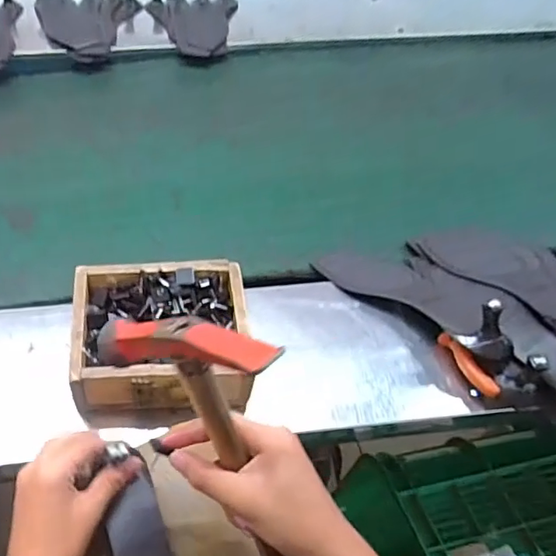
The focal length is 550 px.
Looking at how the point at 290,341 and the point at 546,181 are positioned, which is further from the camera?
the point at 546,181

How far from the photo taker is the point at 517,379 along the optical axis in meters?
0.603

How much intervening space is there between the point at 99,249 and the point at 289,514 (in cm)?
49.5

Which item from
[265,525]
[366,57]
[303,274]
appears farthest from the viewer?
[366,57]

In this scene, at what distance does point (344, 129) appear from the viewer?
1.003 m

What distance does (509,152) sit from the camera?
95.9 cm

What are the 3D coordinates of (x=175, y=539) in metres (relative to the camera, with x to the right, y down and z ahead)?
(-0.085, 0.217, 0.423)

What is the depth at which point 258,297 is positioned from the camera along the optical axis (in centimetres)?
68.8

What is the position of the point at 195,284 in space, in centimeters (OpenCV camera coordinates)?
(-9.3, 1.0, 58.9)

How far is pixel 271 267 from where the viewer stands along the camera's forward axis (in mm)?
734

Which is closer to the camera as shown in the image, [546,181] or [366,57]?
[546,181]

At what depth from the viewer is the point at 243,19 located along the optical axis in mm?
1173

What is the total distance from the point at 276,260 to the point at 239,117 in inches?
14.65

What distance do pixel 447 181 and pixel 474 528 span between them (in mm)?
512

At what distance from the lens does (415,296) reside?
2.193 feet

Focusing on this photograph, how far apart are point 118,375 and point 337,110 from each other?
2.279 ft

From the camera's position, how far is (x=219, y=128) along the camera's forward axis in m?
0.952

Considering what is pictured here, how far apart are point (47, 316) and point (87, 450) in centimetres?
24.4

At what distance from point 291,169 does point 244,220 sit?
0.165 m

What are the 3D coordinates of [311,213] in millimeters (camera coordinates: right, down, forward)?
(37, -85, 822)

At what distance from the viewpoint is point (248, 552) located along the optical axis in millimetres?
429

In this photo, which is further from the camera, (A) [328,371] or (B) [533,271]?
(B) [533,271]

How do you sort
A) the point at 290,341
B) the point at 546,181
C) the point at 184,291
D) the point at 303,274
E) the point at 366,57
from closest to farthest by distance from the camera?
the point at 184,291, the point at 290,341, the point at 303,274, the point at 546,181, the point at 366,57
